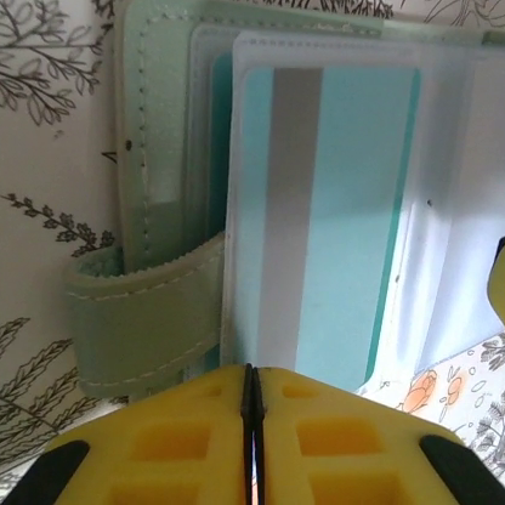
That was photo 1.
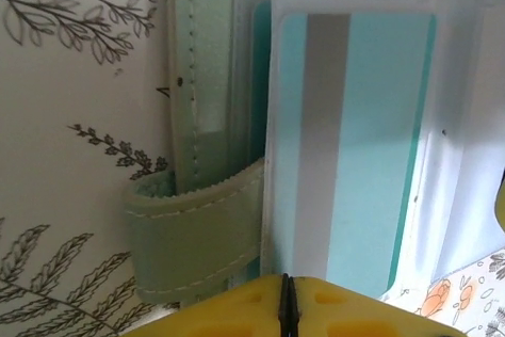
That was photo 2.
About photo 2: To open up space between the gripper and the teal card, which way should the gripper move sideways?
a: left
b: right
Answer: a
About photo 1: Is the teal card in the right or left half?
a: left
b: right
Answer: b
